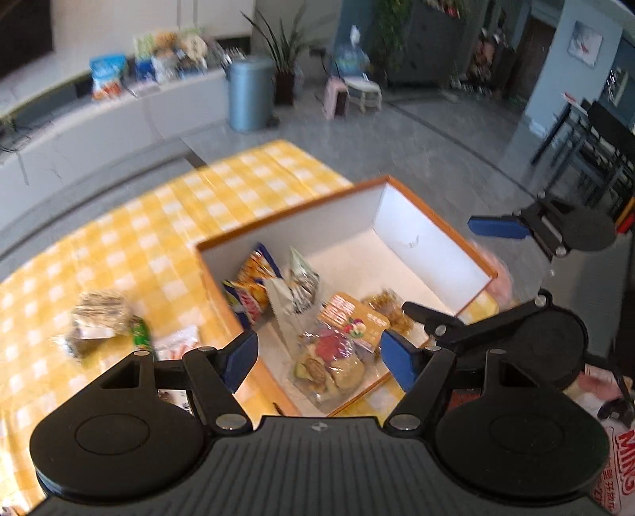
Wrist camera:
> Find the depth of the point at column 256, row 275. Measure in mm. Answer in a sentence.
The range from the camera to the point at column 256, row 275 is 328 mm.
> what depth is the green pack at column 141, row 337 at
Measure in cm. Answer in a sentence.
From the viewpoint of this photo, the green pack at column 141, row 337 is 29.7 cm away.
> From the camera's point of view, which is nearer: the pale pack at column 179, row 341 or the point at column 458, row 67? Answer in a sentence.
Of the point at column 458, row 67 and the pale pack at column 179, row 341, the one nearer the lens is the pale pack at column 179, row 341.
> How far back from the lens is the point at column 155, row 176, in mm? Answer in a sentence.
The distance between the lens and the point at column 155, row 176 is 1158 mm.
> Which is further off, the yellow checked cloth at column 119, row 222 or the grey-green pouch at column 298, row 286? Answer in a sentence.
Of the yellow checked cloth at column 119, row 222 and the grey-green pouch at column 298, row 286, the camera is farther from the yellow checked cloth.
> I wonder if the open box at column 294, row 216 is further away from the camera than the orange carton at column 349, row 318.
Yep
